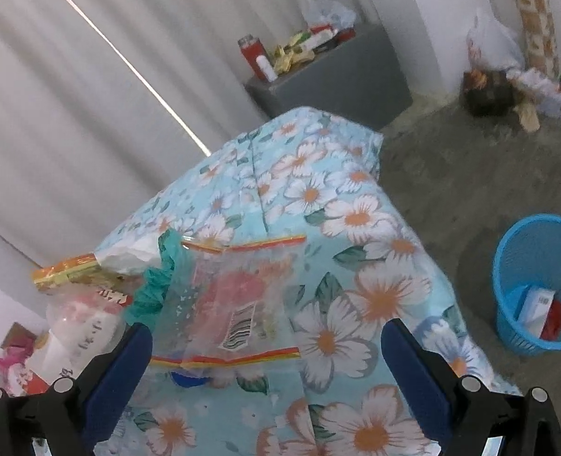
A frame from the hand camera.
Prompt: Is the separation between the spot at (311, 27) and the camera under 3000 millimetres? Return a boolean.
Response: True

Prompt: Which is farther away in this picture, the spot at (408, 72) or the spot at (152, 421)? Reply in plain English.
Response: The spot at (408, 72) is further.

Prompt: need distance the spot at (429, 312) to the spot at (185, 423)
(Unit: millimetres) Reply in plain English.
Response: Somewhere around 230 millimetres.

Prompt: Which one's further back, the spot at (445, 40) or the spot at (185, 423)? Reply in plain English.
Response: It would be the spot at (445, 40).

